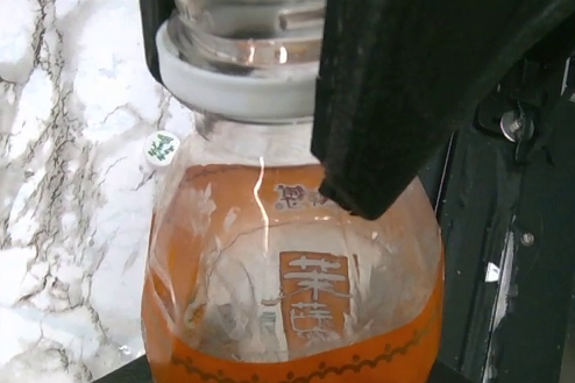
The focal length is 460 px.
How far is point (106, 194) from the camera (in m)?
0.34
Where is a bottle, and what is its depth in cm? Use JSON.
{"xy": [291, 310], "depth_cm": 6.5}
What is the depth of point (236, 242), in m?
0.07
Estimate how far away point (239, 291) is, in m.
0.07
